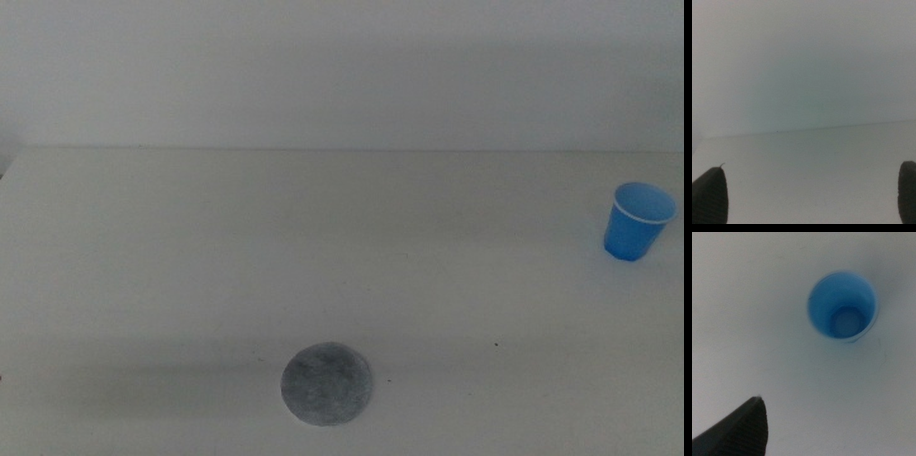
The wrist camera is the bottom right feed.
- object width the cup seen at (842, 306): 7 cm.
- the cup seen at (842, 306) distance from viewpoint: 34 cm.
